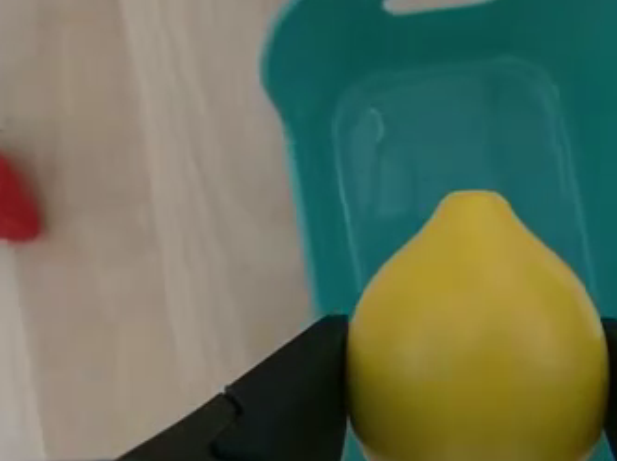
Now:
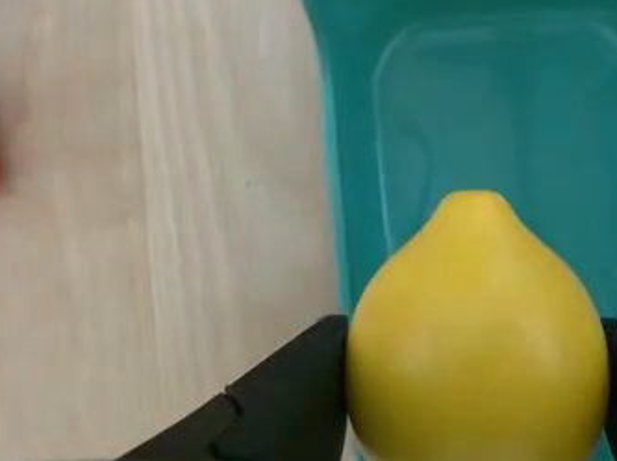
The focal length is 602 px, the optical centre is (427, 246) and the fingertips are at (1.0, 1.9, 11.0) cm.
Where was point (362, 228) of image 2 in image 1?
[329, 247]
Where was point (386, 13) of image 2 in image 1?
[338, 77]
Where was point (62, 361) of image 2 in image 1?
[103, 370]
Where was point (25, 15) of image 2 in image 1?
[50, 97]
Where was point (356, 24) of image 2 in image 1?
[313, 90]
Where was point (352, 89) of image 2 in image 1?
[314, 139]
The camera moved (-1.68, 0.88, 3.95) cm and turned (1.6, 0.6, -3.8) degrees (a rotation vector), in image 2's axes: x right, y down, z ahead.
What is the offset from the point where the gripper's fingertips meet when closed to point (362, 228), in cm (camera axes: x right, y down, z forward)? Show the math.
Match in image 1: (329, 247)
Lens distortion: small
Corrected for the turn = (329, 247) rotated by (-1.6, -0.6, 3.8) degrees = (322, 257)
Disparity in x = 322 − 362 = -40 px
Pixels from centre = 322 − 427 = -105 px
Depth = (focal length × move right − pixels from centre × move ahead) ÷ disparity = (602 × (-1.68) − (-105) × 3.95) ÷ (-40) = (-1011.36 − (-414.75)) ÷ (-40) = -596.61 ÷ (-40) = 14.9 cm
Right of the camera = (x − centre x) × depth ÷ focal length = (362 − 427) × 14.9 ÷ 602 = -1.6 cm
Down from the camera = (y − centre y) × depth ÷ focal length = (228 − 246) × 14.9 ÷ 602 = -0.4 cm
Offset = (right, down, depth) − fingertips = (-1.6, -0.4, 14.9) − (1.0, 1.9, 11.0) = (-2.6, -2.3, 3.9) cm
Between the fingers? no
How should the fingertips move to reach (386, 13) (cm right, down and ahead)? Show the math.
Match in image 1: (338, 77)
Lens distortion: small
Corrected for the turn = (338, 77) rotated by (-1.6, -0.6, 3.8) degrees = (343, 89)
Disparity in y = 89 − 13 = 76 px
Pixels from centre = 89 − 246 = -157 px
Depth = (focal length × move down − pixels from centre × move ahead) ÷ disparity = (602 × 0.88 − (-157) × 3.95) ÷ 76 = (529.76 − (-620.15)) ÷ 76 = 1149.91 ÷ 76 = 15.1 cm
Right of the camera = (x − centre x) × depth ÷ focal length = (386 − 427) × 15.1 ÷ 602 = -1.0 cm
Down from the camera = (y − centre y) × depth ÷ focal length = (13 − 246) × 15.1 ÷ 602 = -5.8 cm
Offset = (right, down, depth) − fingertips = (-1.0, -5.8, 15.1) − (1.0, 1.9, 11.0) = (-2.0, -7.7, 4.1) cm
Between the fingers? no
